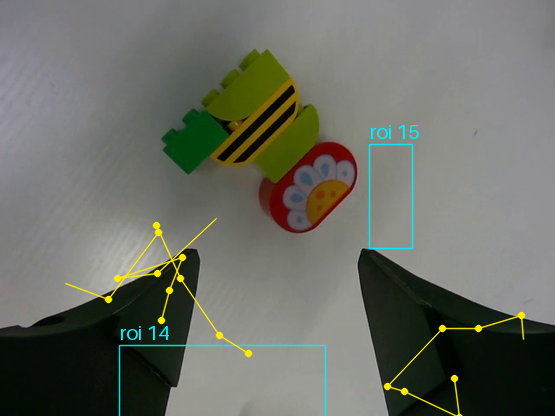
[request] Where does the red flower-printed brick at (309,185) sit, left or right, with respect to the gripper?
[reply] Right
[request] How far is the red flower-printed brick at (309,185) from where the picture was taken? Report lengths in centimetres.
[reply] Approximately 20.7 cm
